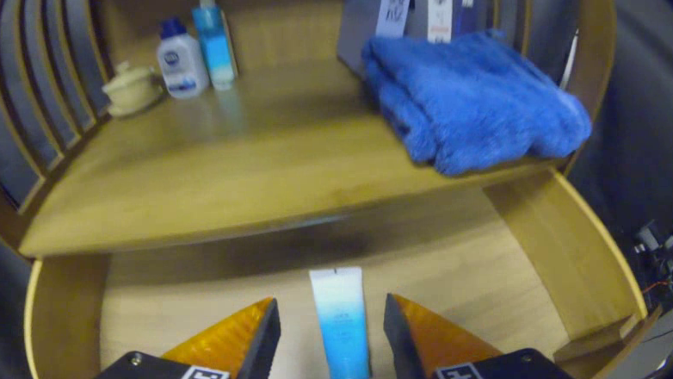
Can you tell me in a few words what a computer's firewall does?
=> Filters network traffic
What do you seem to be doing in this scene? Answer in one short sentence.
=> I seem to be handling a tube that is in an open drawer.
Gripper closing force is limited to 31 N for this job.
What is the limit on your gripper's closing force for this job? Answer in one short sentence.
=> My gripper's closing force is limited to 31 N.
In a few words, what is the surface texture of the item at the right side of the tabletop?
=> Soft and fluffy
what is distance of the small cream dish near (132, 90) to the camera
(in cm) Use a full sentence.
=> The small cream dish near (132, 90) has a depth from the camera of 29.3cm.
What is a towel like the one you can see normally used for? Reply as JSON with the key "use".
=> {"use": "drying things"}
